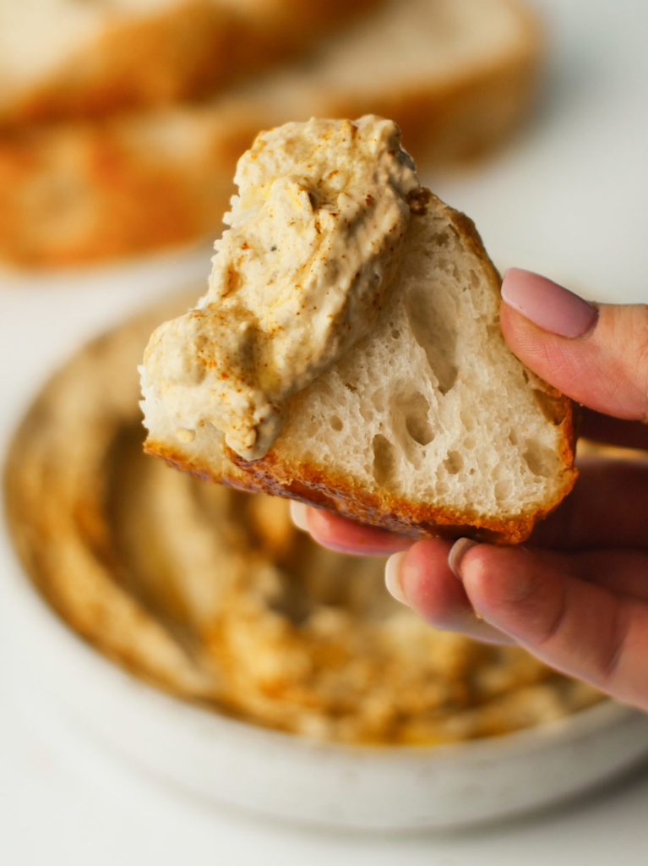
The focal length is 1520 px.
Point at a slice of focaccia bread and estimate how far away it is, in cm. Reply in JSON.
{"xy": [384, 385], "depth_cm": 24.1}
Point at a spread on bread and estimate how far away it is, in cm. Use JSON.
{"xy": [285, 277], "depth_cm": 22.8}
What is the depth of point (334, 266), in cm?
22.4
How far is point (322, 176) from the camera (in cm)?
23.2
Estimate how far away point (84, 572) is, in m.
0.321
